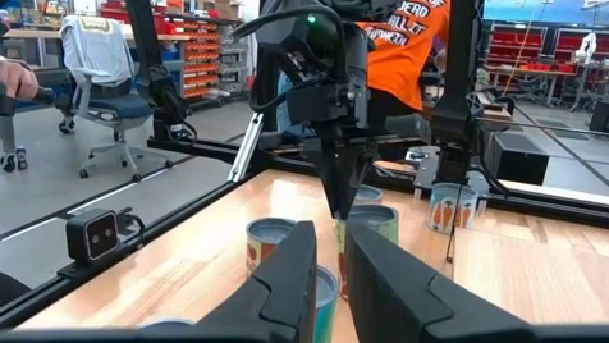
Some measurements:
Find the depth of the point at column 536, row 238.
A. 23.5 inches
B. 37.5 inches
A
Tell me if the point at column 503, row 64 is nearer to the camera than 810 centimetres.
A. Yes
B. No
A
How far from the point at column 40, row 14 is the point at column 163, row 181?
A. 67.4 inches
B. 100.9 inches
A
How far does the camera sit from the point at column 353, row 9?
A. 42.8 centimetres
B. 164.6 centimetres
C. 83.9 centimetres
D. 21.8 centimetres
A
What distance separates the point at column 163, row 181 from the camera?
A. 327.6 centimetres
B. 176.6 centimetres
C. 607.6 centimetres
A
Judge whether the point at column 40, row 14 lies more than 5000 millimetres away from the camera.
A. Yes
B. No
B
